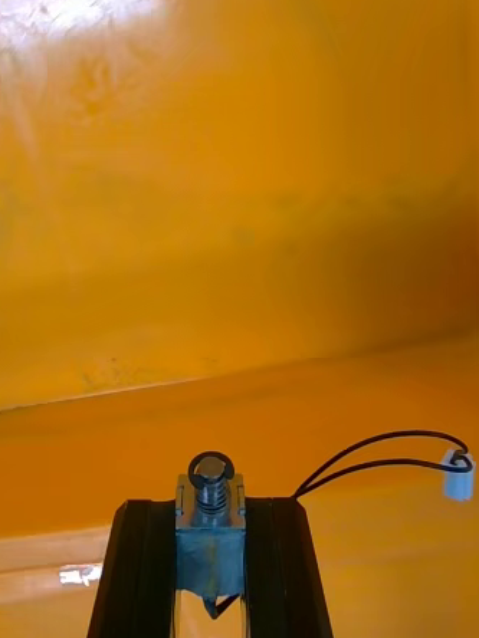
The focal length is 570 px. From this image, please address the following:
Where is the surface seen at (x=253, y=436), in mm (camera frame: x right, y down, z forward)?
(5, 41, 208)

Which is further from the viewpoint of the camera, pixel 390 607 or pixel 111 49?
pixel 390 607

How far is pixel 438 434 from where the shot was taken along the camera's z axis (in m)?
0.191

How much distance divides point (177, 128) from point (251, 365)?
0.324ft

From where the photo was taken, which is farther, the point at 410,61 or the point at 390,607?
the point at 390,607

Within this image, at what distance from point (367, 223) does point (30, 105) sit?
0.409 feet

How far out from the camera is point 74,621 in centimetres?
31.2

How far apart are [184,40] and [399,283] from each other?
4.59 inches

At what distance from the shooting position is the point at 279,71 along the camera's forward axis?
0.582ft

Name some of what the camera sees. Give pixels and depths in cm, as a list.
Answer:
- white plug (459, 474): 17.5 cm
- thin black lead (367, 451): 19.1 cm

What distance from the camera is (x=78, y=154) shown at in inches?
7.50

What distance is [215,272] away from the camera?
21.3 centimetres

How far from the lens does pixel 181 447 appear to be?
0.690 feet

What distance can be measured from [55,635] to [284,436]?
0.206 metres

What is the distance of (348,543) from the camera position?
0.185 meters

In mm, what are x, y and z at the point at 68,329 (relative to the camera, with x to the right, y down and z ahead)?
(-68, 4, 226)

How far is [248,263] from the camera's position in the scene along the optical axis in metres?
0.211
